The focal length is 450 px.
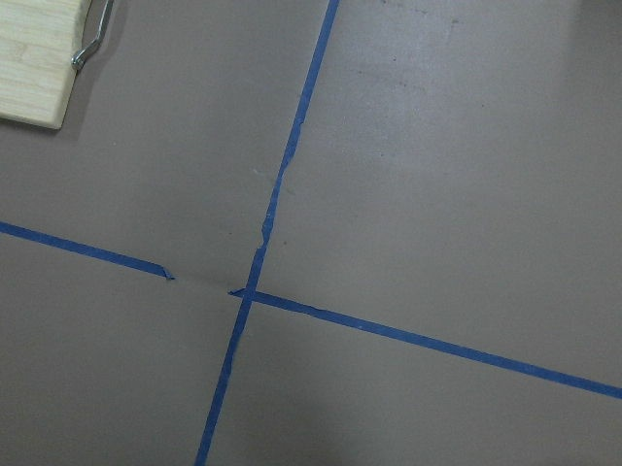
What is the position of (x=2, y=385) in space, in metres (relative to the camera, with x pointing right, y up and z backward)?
(-0.293, -0.146, -0.422)

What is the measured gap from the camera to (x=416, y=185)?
445mm

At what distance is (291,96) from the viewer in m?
0.450

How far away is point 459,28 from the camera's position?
0.459 metres

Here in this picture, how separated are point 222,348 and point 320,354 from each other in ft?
0.308

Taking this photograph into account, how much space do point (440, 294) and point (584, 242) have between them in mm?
153

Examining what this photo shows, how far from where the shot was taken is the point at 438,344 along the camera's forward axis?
43.3 centimetres

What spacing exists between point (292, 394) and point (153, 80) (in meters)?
0.337

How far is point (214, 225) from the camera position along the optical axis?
0.438m

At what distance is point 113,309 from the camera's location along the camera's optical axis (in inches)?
16.92

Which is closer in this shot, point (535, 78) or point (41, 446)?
point (41, 446)

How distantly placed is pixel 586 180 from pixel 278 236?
31.3 centimetres

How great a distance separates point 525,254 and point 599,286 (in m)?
0.079

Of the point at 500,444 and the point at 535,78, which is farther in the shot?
the point at 535,78

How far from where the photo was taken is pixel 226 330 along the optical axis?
0.430 meters

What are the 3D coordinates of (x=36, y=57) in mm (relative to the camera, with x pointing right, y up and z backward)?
(-267, 168, -433)

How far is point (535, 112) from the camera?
453mm

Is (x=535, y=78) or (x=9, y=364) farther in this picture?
(x=535, y=78)

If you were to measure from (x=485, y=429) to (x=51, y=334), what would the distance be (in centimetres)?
42.2

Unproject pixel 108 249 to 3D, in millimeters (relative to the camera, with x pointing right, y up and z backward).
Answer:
(-197, -17, -434)

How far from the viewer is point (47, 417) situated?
16.55 inches
